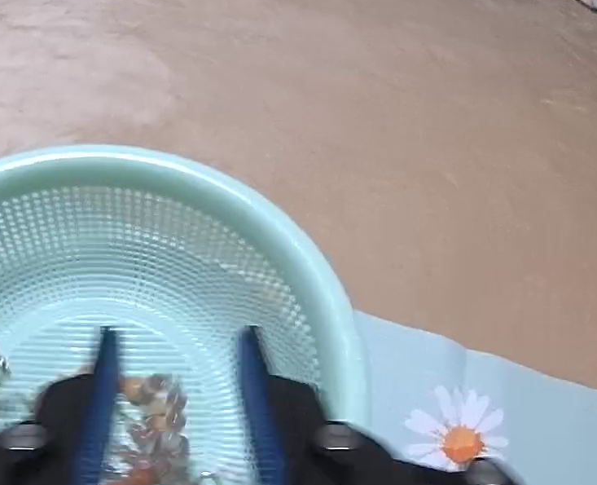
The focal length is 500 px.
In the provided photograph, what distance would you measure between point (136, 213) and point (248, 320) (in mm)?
74

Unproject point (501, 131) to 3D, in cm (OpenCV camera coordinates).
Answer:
(19.4, -9.8, 43.5)

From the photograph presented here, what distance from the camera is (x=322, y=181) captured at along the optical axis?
1.120 feet

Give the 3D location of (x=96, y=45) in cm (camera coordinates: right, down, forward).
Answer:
(-18.2, -18.6, 41.4)

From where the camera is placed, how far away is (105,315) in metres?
0.241

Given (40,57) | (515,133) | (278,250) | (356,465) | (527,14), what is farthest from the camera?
(527,14)

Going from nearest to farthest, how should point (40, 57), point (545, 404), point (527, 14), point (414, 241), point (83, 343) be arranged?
point (83, 343) → point (545, 404) → point (414, 241) → point (40, 57) → point (527, 14)

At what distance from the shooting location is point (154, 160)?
0.213m

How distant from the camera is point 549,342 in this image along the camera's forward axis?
28.6 centimetres

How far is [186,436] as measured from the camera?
21.1 cm

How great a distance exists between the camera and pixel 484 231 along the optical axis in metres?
0.341

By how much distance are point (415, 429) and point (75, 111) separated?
0.317 m

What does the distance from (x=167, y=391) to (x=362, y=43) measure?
415 millimetres

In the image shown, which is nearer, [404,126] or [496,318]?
[496,318]

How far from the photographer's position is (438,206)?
34.9 centimetres

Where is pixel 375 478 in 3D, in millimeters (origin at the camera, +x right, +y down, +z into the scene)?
(15, 39, 78)

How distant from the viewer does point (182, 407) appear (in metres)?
0.219

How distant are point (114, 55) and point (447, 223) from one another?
315 mm

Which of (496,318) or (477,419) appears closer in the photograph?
(477,419)

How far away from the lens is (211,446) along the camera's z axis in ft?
0.695

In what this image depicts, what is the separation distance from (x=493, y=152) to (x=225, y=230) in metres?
0.289

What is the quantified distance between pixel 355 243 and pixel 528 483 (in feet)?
0.582
